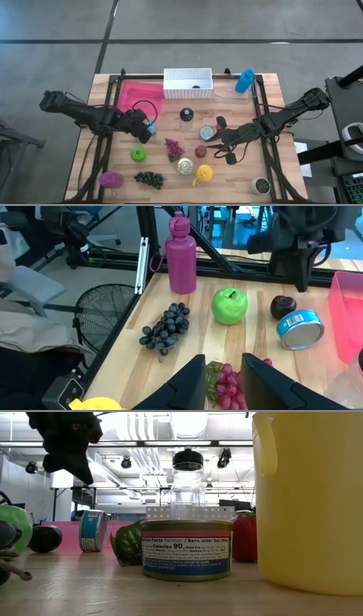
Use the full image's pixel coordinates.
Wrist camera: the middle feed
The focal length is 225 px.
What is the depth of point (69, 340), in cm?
73.7
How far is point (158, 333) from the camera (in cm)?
44.3
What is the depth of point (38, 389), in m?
0.56
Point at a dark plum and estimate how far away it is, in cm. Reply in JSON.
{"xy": [283, 306], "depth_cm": 49.5}
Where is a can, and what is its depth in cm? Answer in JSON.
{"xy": [300, 328], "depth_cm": 41.4}
